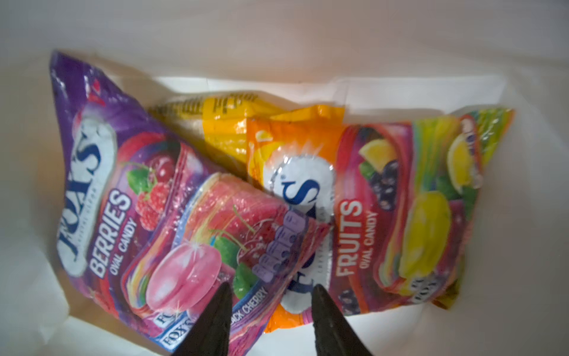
Input: Approach-axis distance from fingertips to the yellow packet seen at (x=227, y=123), please.
[A] 5.4 centimetres
[B] 3.0 centimetres
[C] 0.9 centimetres
[D] 1.7 centimetres
Output: [A] 5.4 centimetres
Input: If the jaws kept going straight ahead, would they pass within 4 centimetres of the yellow packet seen at (x=227, y=123)?
[A] Yes
[B] No
Output: [B] No
